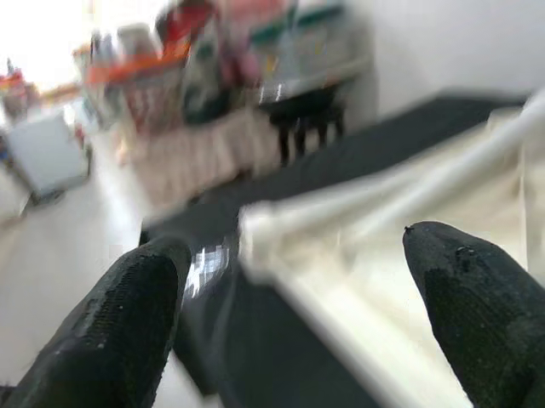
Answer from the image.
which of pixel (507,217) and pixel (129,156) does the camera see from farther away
pixel (129,156)

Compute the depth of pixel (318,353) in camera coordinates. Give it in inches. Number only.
12.5

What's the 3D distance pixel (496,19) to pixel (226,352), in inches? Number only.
38.0

